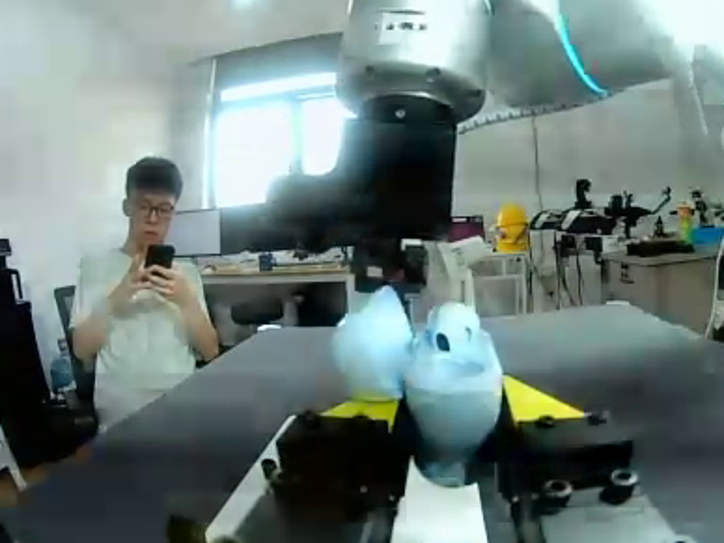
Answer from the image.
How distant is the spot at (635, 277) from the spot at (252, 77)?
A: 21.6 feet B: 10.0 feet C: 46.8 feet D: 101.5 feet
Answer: B
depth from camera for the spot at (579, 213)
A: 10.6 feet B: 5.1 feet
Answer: B
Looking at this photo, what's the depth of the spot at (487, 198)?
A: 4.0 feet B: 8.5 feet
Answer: B
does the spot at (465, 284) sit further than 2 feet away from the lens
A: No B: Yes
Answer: B
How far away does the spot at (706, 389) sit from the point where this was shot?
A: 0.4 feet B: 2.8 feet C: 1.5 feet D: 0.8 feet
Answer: D
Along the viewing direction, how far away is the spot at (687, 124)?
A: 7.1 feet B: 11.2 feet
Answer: A
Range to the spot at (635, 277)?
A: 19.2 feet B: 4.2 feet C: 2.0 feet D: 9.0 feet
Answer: B
